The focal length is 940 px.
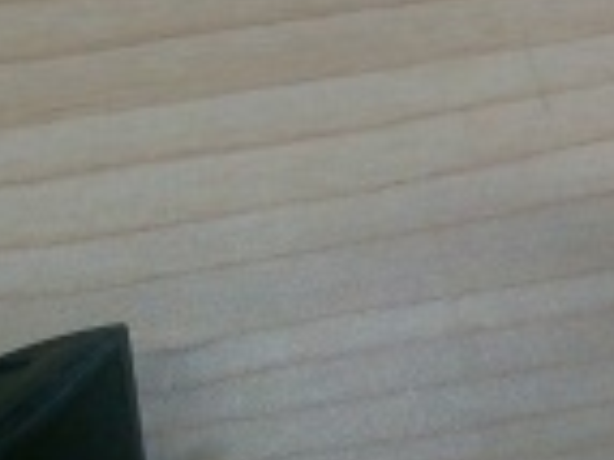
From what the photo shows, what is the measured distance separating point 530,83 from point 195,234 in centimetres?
4.6

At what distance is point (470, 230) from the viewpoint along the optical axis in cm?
11.2

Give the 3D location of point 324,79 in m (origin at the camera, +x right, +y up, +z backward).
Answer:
(0.003, 0.019, -0.127)

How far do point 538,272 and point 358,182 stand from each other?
1.00 inches

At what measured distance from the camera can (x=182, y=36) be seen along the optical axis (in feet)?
0.445

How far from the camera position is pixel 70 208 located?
124 millimetres

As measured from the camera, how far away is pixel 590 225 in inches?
4.29

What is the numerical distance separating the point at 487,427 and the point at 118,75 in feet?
0.227

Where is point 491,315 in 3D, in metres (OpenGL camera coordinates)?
(0.021, -0.010, -0.106)

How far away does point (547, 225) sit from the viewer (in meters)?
0.110

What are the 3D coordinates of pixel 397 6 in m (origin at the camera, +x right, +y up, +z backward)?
(0.013, 0.030, -0.132)

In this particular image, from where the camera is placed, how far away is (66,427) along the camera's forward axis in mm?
78

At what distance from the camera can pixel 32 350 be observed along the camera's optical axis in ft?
0.282

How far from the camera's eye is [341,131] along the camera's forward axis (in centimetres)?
12.3

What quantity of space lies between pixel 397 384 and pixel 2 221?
0.177ft

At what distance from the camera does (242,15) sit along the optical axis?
0.445 ft

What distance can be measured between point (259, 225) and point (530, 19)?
0.046m
